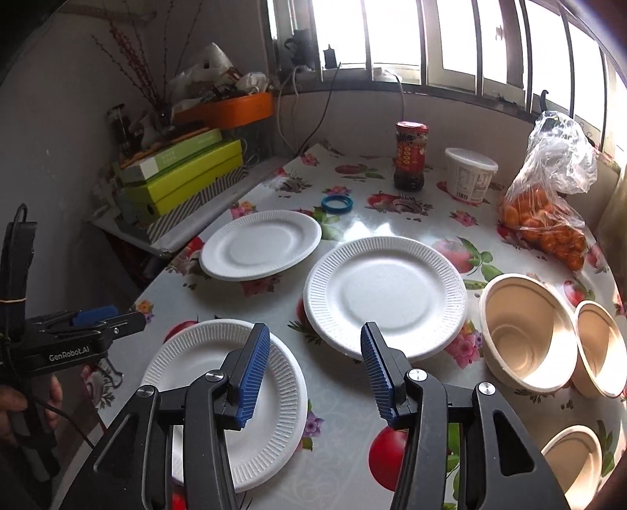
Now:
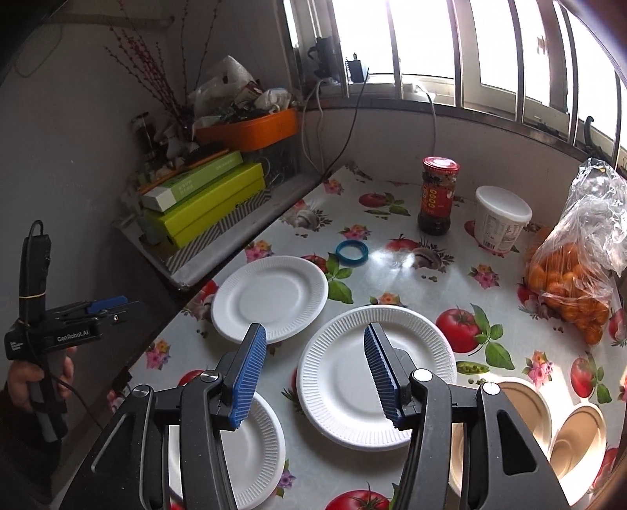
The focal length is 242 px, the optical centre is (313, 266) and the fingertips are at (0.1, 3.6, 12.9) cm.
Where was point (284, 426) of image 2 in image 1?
[299, 361]
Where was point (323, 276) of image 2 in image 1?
[314, 220]
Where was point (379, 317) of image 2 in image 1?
[378, 245]
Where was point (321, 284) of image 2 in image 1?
[313, 227]
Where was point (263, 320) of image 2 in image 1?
[256, 261]
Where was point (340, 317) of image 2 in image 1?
[338, 247]
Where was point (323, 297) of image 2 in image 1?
[316, 237]
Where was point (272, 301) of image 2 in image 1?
[263, 245]
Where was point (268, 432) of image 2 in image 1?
[283, 375]
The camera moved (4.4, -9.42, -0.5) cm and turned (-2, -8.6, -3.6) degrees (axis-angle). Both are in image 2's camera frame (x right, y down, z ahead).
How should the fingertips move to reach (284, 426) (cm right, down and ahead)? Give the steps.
Same point in image 1: (299, 361)
Lens distortion: too large to triangulate
Depth by eye: about 22.0 cm
Right of the camera: about -3.1 cm
Down from the camera: about 17.4 cm
From the fingertips = (right, down, depth) - fingertips = (-3.1, 17.4, 22.0) - (0.1, 3.6, 12.9) = (-3.2, 13.8, 9.1) cm
Is that point where the fingertips would close? no
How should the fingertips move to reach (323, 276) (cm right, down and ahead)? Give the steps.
Same point in image 1: (314, 220)
Lens distortion: small
With the camera's turn undone = (314, 220) rotated by (2, 8.6, 3.6) degrees = (354, 212)
Shift in y = 212 - 276 = -64 px
Pixels from centre = 212 - 266 = -54 px
Depth = (focal length * move down - pixels from centre * move ahead) / shift = (242 * (-9.42) - (-54) * (-0.5)) / (-64) = (-2279.64 - 27) / (-64) = -2306.64 / (-64) = 36.0 cm
Right of the camera = (x - centre x) * depth / focal length = (323 - 313) * 36.0 / 242 = 1.5 cm
Down from the camera = (y - centre y) * depth / focal length = (276 - 266) * 36.0 / 242 = 1.5 cm
From the fingertips = (right, down, depth) - fingertips = (1.5, 1.5, 36.0) - (0.1, 3.6, 12.9) = (1.4, -2.1, 23.1) cm
Is that point where the fingertips would close? no
